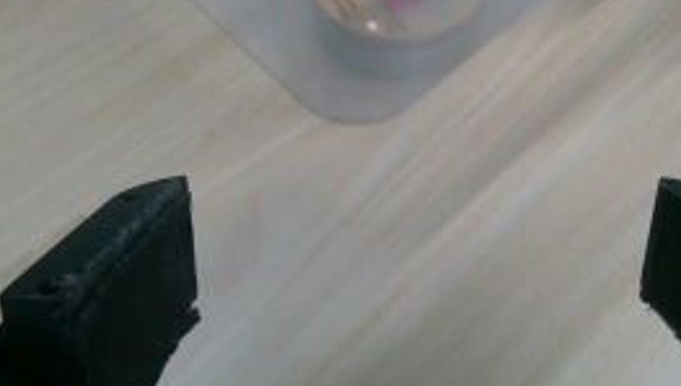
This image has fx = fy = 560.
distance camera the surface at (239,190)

21.0 cm

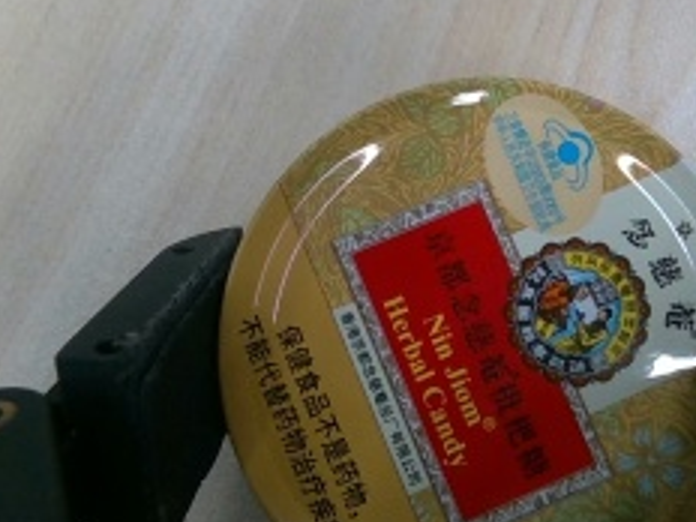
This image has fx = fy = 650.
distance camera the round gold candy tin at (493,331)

7.4 cm

